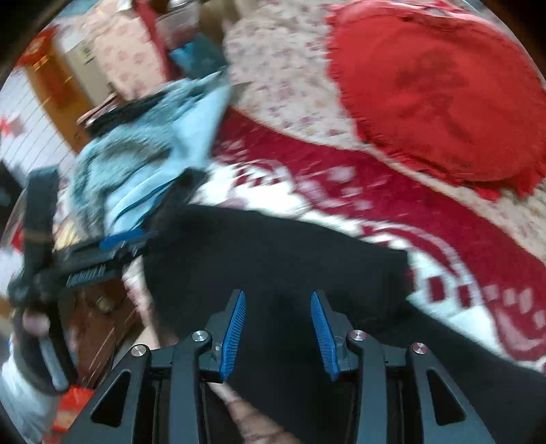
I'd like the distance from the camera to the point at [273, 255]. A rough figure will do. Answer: 177 mm
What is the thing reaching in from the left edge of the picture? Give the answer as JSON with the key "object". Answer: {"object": "black robot arm"}
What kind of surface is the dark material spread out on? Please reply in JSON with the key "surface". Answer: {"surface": "patterned fabric in red, white and cream"}
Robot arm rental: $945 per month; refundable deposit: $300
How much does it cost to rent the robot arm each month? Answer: $945 per month
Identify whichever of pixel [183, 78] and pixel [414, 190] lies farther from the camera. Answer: pixel [183, 78]
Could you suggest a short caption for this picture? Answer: Robot grippers above black cloth
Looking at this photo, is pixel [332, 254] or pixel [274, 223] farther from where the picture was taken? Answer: pixel [274, 223]
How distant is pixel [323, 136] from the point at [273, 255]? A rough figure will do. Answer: 339 mm
